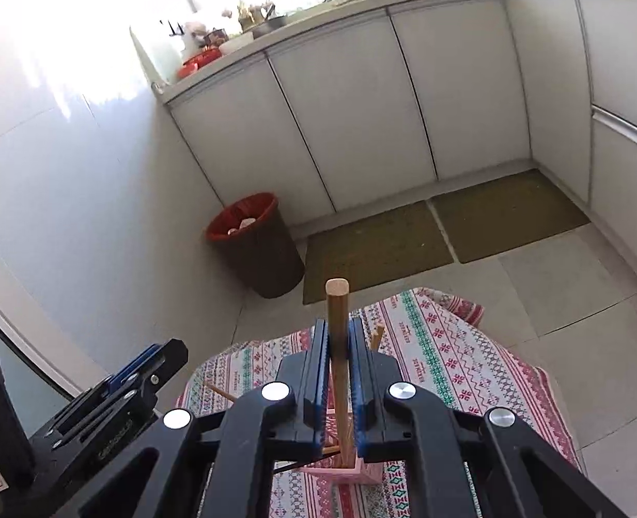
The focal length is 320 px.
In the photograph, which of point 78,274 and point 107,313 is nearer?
point 78,274

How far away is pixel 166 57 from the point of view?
3.039ft

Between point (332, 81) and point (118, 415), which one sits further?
point (332, 81)

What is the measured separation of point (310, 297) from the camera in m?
1.033

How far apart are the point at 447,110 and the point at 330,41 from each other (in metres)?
0.444

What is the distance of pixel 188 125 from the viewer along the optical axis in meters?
0.987

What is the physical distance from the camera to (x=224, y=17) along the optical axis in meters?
1.175

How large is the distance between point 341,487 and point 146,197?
32.65 inches

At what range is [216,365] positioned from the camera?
0.586 m

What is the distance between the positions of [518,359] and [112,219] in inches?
34.09

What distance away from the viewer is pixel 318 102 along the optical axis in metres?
0.931

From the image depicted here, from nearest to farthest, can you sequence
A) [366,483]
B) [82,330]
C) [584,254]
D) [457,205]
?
[366,483] → [82,330] → [584,254] → [457,205]

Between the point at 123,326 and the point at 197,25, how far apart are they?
4.504 ft

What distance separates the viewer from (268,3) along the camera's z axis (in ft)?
3.756

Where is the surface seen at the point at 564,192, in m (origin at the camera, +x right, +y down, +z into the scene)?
(0.867, -0.233, 0.864)

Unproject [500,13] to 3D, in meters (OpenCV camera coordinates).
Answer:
(0.566, -0.787, 0.662)

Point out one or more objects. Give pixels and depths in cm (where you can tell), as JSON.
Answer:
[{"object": "basket", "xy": [355, 474], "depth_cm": 26.2}, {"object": "light wooden chopstick", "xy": [337, 303]}]

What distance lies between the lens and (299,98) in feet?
3.036
